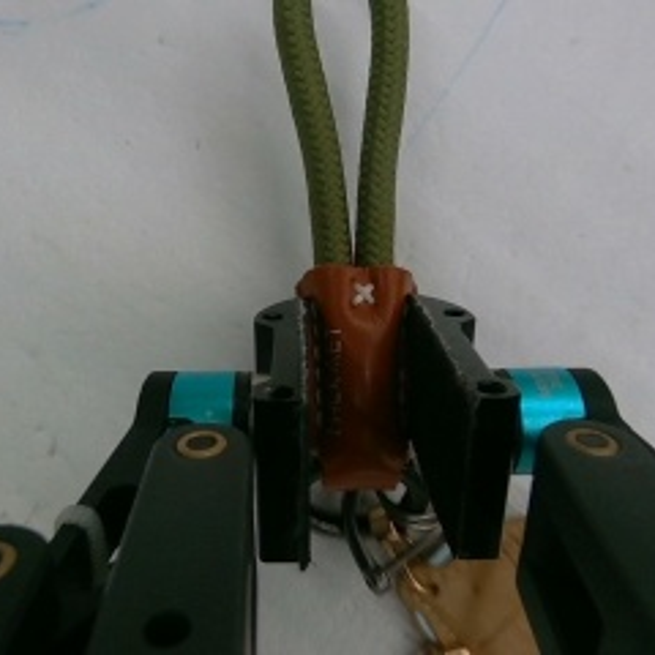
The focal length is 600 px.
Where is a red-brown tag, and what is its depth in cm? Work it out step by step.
Location: (356, 296)
Edge pixels: (356, 268), (356, 487)
Apparent span = 487 - 268 = 219 px
Actual span ≈ 3.3 cm
Depth = focal length * actual span / apparent span = 600 * 3.3 / 219 = 9.0 cm
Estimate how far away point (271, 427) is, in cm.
7.3
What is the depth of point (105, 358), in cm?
12.5
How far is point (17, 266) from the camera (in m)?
0.126
